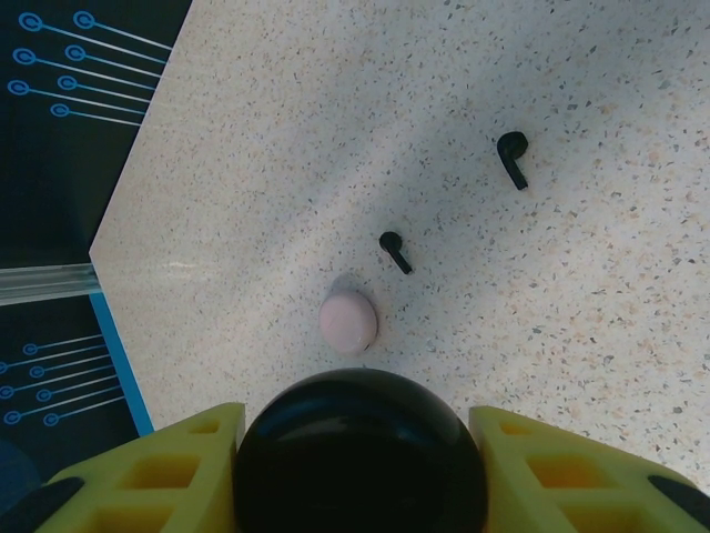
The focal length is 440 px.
the point at (595, 410) compared to the point at (260, 510), nearer: The point at (260, 510)
measured depth of the black case at pixel (361, 472): 76 mm
the point at (87, 248) / the black case at pixel (361, 472) distance: 749 mm
closer: the point at (87, 248) or the point at (421, 311): The point at (421, 311)
depth to the point at (467, 62): 263 mm
the point at (165, 150) z-depth: 502 mm
